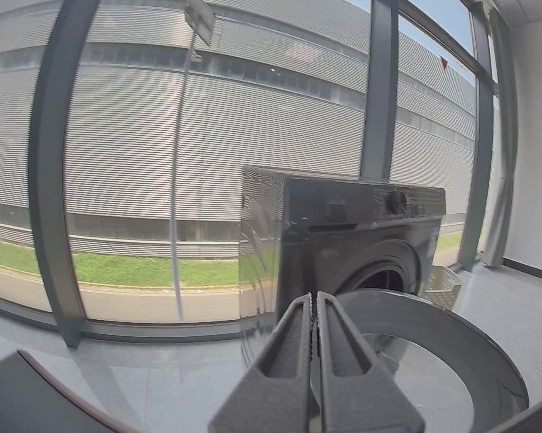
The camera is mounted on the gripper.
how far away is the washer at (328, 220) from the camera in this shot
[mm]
About 424 millimeters.

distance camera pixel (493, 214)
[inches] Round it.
About 62 inches.

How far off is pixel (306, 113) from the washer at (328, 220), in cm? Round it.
About 73 centimeters.

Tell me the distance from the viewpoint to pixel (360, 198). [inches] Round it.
About 18 inches.

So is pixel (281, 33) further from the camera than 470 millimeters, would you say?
Yes.

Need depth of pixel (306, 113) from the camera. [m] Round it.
About 0.95 meters.

